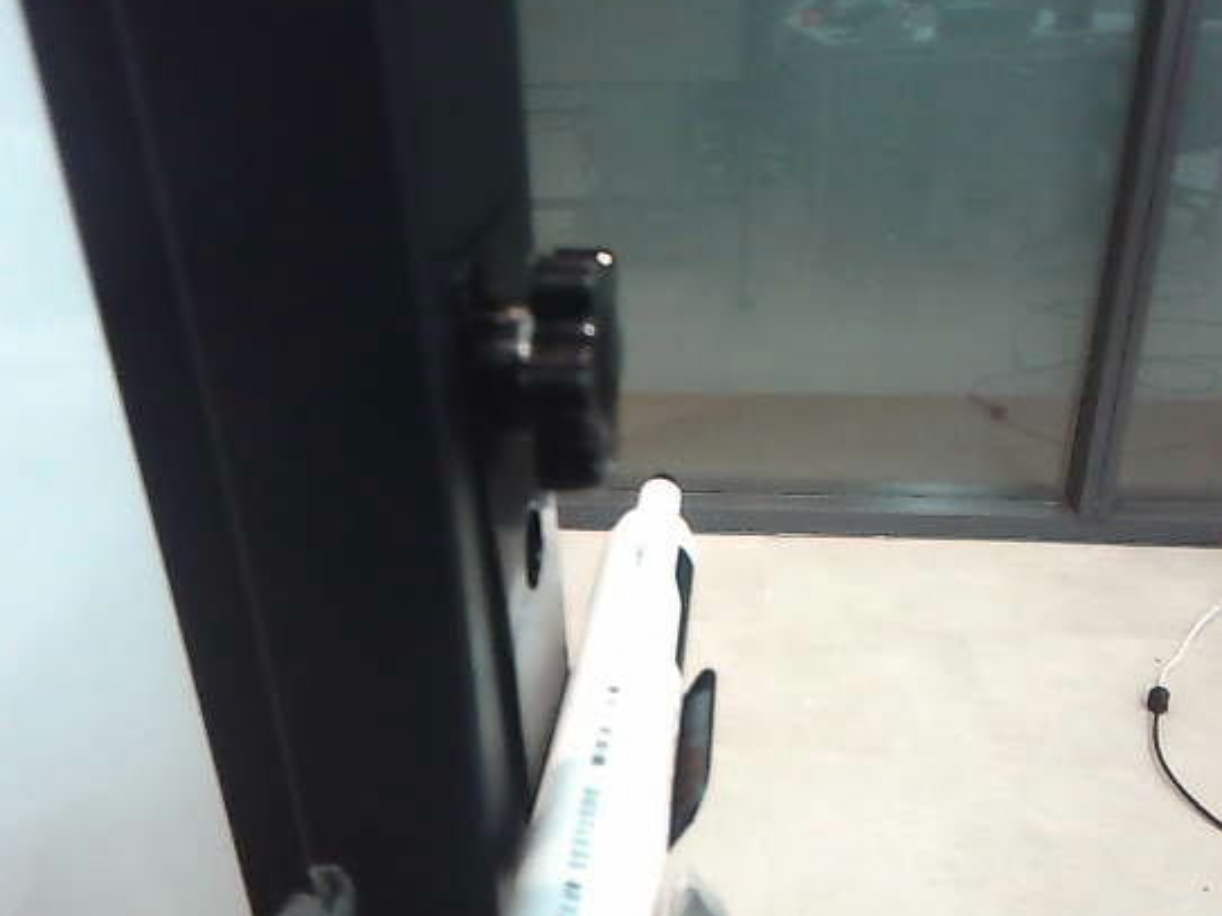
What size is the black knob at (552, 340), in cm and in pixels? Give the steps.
True span ≈ 2.1 cm
Edges: (548, 255), (559, 489)
Span in pixels = √((559 - 548)² + (489 - 255)²) = 234 px
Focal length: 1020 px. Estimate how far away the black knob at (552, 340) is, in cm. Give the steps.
Depth = focal length × true span / span in pixels = 1020 × 2.1 / 234 = 9.2 cm
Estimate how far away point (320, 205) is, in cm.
7.3
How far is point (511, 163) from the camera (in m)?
0.096
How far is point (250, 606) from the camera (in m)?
0.091
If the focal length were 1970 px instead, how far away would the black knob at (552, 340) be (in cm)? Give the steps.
Depth = focal length × true span / span in pixels = 1970 × 2.1 / 234 = 17.7 cm
